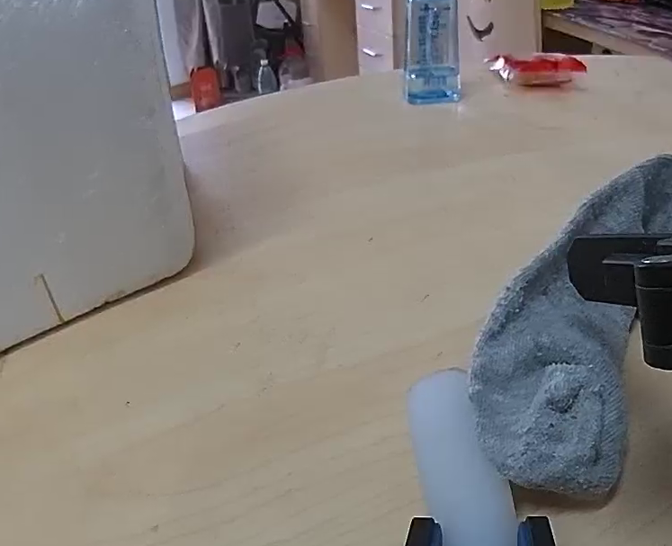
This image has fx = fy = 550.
Query: Distance of the white translucent strip near column 465, row 486 from the lens in cm?
Result: 12.4
Query: Report the depth value at the round wooden worktop near column 204, row 396. [cm]
Result: 18.5
Query: How much extra depth does point column 28, row 422 have over point column 264, row 478 in cm?
Result: 3.7
Query: Compare point column 613, row 267 with point column 215, row 294: which one is closer to the camera?
Result: point column 613, row 267
